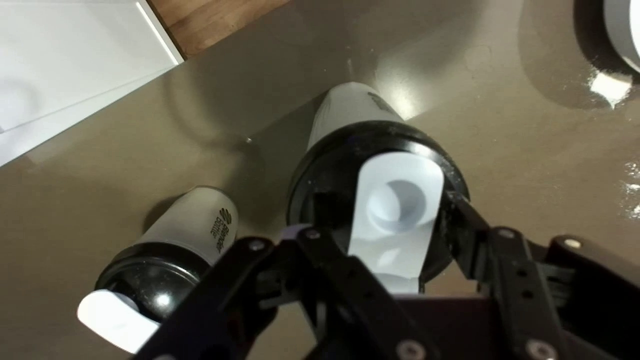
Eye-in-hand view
which is deeper point (56, 244) or point (625, 78) Answer: point (56, 244)
Distance from camera to point (363, 47) minus distance to point (348, 223): what is it, in cm? Leave out the unit. Answer: 17.2
Judging by depth only, is point (249, 234) nearer to the viewer than point (425, 270)? Write 1 for yes and 0 for no. Answer: 0
What distance is point (65, 296) from the camera at, in cm? Leave out the unit. Answer: 46.4
How much is the distance from point (625, 78) to point (56, 244), in cm? Leave out the unit. Answer: 62.8
